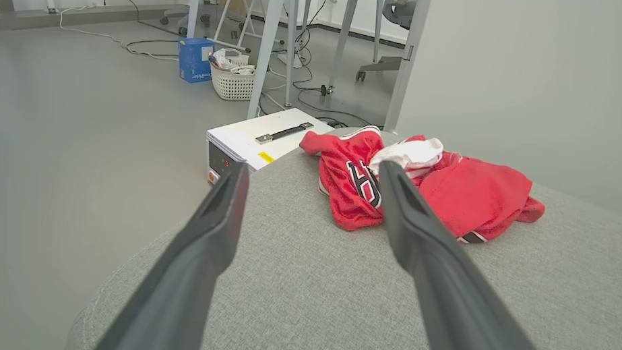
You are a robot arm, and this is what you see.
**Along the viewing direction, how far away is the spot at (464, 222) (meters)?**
0.302 meters

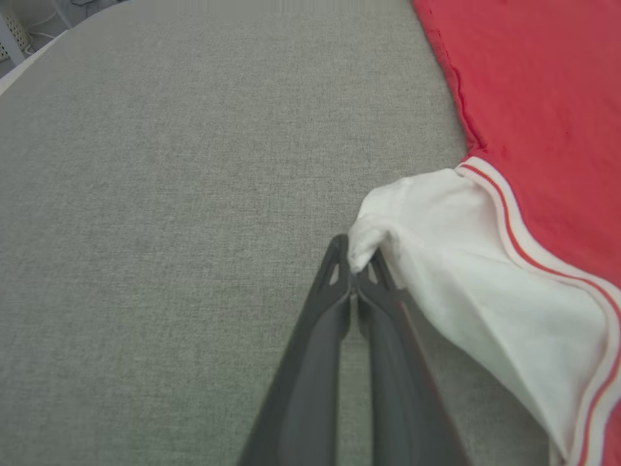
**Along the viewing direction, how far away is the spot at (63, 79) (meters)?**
0.260 meters

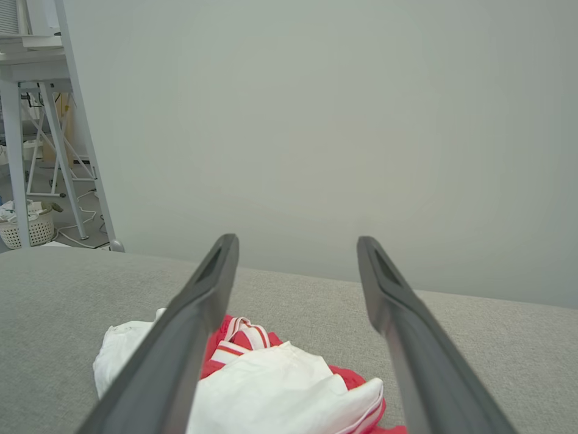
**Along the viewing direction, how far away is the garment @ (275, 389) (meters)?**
0.220 meters

